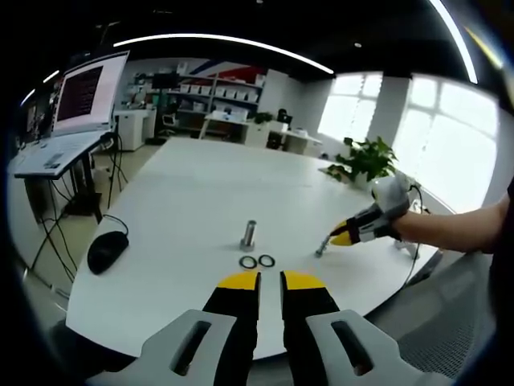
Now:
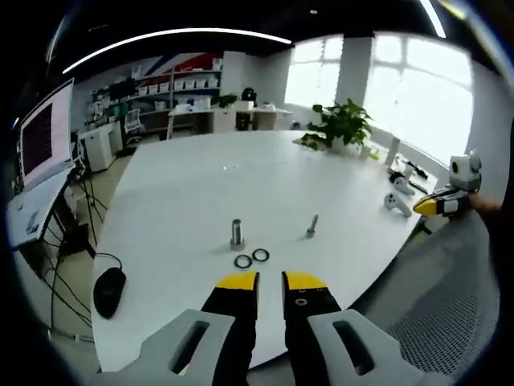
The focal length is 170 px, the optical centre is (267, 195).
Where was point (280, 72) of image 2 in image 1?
[318, 101]
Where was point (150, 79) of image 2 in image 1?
[194, 78]
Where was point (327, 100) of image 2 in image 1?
[358, 136]
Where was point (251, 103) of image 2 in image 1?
[286, 125]
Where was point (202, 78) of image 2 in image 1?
[243, 90]
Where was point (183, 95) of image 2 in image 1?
[222, 102]
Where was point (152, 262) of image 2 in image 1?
[158, 240]
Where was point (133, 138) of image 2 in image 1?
[165, 131]
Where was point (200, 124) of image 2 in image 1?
[233, 134]
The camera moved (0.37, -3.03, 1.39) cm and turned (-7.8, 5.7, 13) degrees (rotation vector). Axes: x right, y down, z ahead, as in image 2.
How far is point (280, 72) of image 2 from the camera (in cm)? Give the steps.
Same point in image 1: (318, 101)
Lens distortion: too large to triangulate
Depth by eye ≈ 380.0 cm
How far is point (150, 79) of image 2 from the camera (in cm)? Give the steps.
Same point in image 1: (194, 78)
Lens distortion: too large to triangulate
Depth by eye ≈ 324.9 cm
